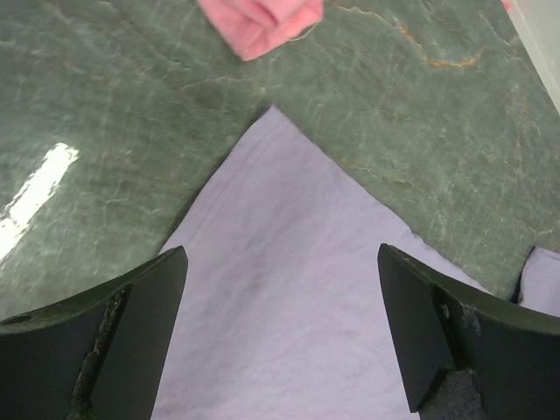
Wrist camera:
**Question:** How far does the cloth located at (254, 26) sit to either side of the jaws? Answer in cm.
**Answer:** 1.8 centimetres left.

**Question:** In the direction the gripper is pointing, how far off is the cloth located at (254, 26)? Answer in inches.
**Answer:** Approx. 6.1 inches.

